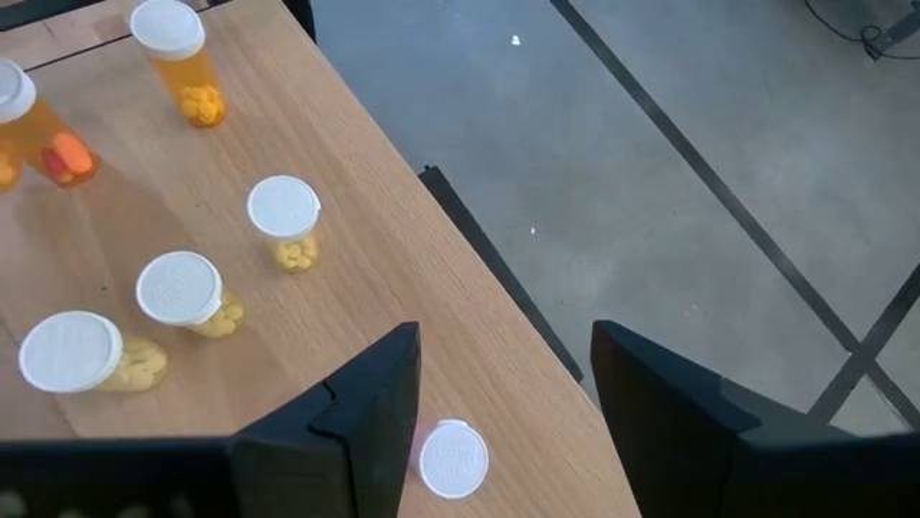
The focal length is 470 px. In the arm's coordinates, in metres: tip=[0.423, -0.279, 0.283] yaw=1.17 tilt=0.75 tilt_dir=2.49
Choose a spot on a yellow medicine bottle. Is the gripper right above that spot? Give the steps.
Yellow medicine bottle: pixel (167, 29)
Where the gripper would land: (427, 389)
Error right in the image ~ -0.125 m
Error up in the image ~ 0.136 m
Image right, in the arm's axes = (cos(yaw), sin(yaw)) = (cos(1.17), sin(1.17)) = (0.390, 0.921)
Image up, in the arm's axes = (-sin(yaw), cos(yaw)) = (-0.921, 0.390)
Move = error right * image right + error up * image up = -0.125 * (0.390, 0.921) + 0.136 * (-0.921, 0.390) = (-0.174, -0.062) m
Target = tip + move = (0.423, -0.279) + (-0.174, -0.062) = (0.249, -0.341) m
Length of the move = sqrt((-0.174)**2 + (-0.062)**2) = 0.185 m
Lined up (within 0.02 m)? 0.185 >= 0.02, so no
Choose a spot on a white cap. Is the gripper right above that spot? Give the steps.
White cap: pixel (72, 346)
Where the gripper would land: (427, 389)
Error right in the image ~ -0.127 m
Error up in the image ~ 0.005 m
Image right, in the arm's axes = (cos(yaw), sin(yaw)) = (cos(1.17), sin(1.17)) = (0.390, 0.921)
Image up, in the arm's axes = (-sin(yaw), cos(yaw)) = (-0.921, 0.390)
Move = error right * image right + error up * image up = -0.127 * (0.390, 0.921) + 0.005 * (-0.921, 0.390) = (-0.054, -0.115) m
Target = tip + move = (0.423, -0.279) + (-0.054, -0.115) = (0.369, -0.394) m
Length of the move = sqrt((-0.054)**2 + (-0.115)**2) = 0.127 m
Lined up (within 0.02 m)? 0.127 >= 0.02, so no
